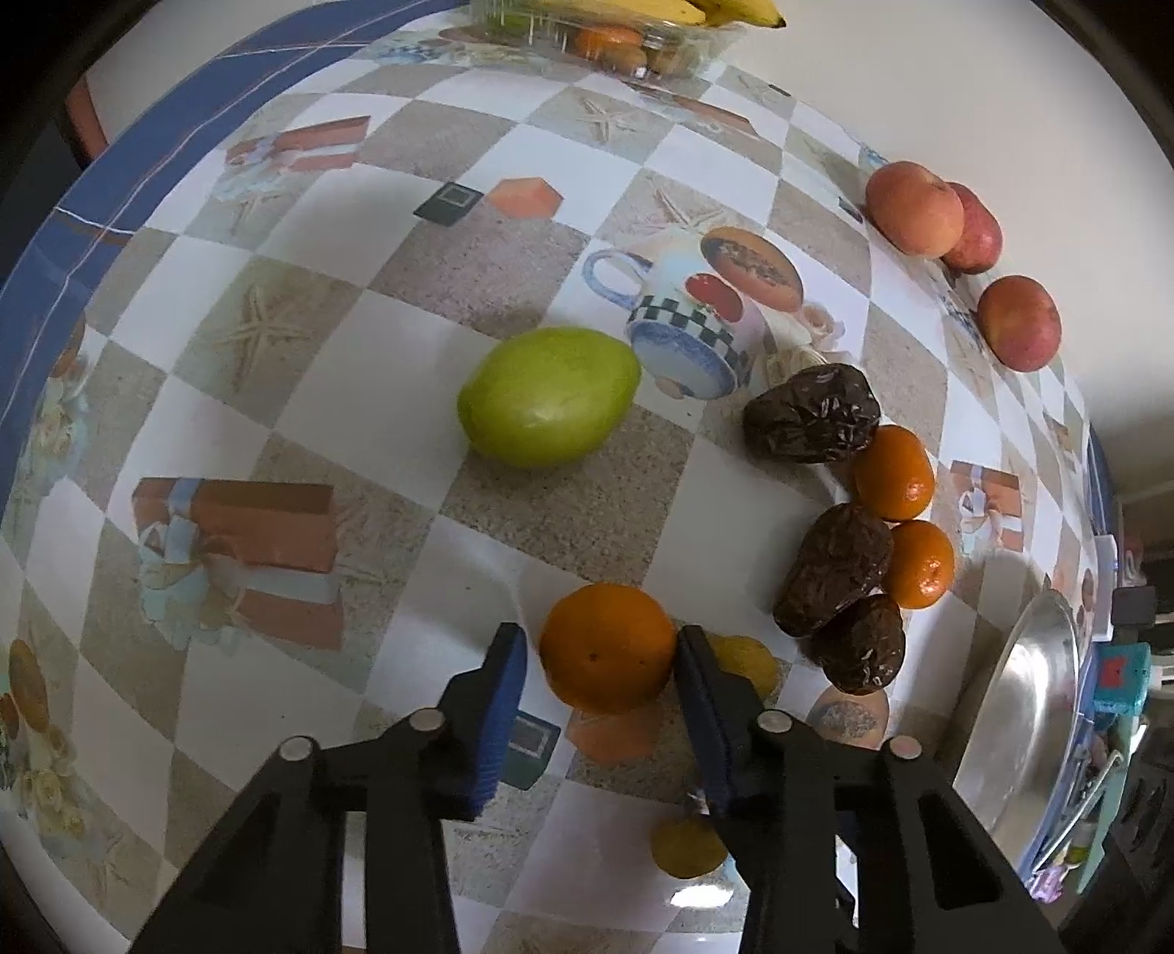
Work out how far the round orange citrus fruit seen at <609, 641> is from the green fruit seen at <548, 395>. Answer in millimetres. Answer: Around 62 mm.
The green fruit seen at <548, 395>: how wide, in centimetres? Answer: Around 3.8 cm.
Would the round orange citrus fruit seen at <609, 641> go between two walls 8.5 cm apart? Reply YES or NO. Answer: YES.
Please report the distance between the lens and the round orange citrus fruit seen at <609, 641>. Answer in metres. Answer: Around 0.107 m.
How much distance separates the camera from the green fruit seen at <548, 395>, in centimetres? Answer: Around 10.7 cm.
